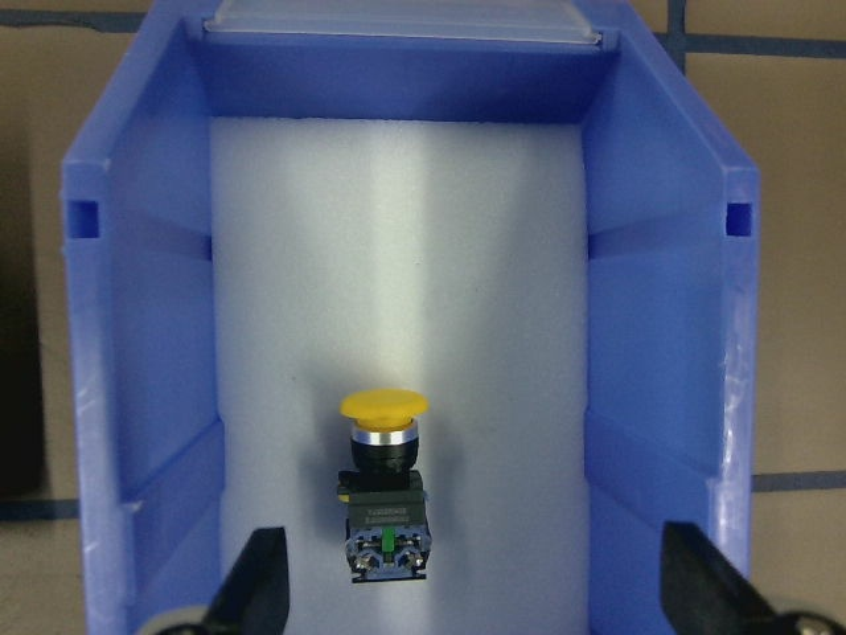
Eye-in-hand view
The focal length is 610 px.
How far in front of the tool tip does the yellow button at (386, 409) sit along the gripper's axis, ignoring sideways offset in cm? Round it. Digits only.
9
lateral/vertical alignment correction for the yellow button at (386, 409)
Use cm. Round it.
left: 3; up: 1
